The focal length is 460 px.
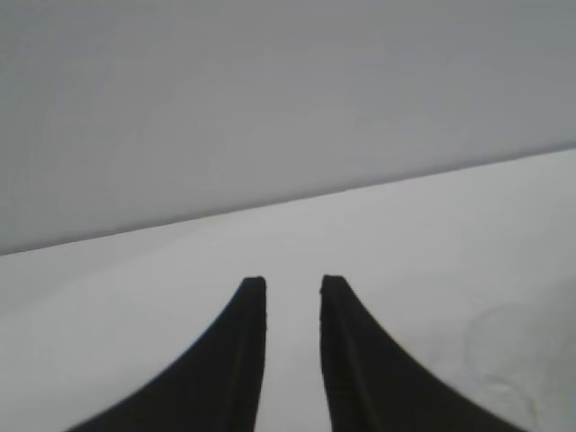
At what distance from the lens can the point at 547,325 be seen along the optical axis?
0.350 metres

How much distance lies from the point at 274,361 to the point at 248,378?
0.267 metres

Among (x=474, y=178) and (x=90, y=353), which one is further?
(x=474, y=178)

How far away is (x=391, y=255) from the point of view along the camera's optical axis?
1.377ft

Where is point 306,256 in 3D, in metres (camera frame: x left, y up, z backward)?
(-0.012, -0.048, -0.425)

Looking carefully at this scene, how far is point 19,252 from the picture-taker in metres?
0.456

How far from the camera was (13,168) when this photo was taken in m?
0.411

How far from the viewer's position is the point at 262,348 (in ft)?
0.353

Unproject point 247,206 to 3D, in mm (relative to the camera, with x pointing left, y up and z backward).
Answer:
(49, -3, -494)

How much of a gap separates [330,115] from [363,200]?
0.322 feet

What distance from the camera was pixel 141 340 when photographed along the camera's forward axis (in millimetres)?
358

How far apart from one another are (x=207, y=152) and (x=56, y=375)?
22.2 cm

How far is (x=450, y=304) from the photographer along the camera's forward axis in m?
0.370

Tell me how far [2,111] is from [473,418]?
420 millimetres

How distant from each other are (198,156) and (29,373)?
0.731 ft

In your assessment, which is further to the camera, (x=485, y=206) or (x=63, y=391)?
(x=485, y=206)

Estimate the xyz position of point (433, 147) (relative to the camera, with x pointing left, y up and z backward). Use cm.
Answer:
(-15.1, 6.2, -50.4)

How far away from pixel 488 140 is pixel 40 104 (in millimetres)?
442

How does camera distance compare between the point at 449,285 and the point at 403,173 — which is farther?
the point at 403,173

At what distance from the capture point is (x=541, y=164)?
53.2 cm

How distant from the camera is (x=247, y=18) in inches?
14.83
